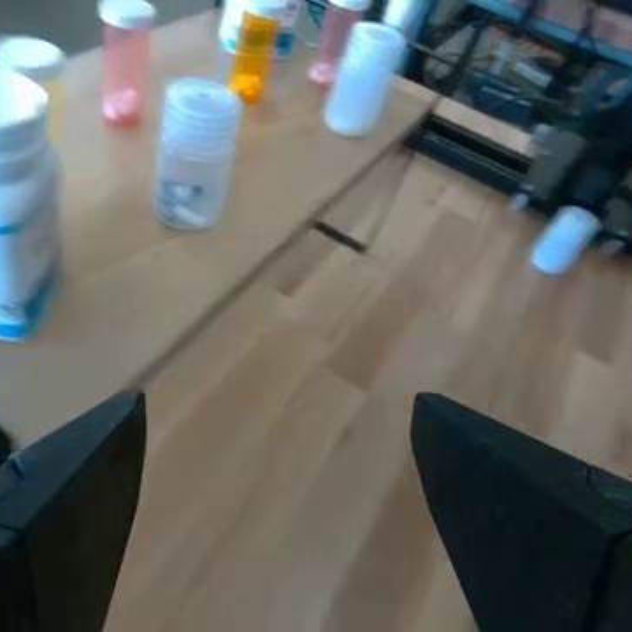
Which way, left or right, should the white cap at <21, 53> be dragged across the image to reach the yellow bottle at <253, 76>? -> Right.
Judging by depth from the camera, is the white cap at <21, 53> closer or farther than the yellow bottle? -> Closer.
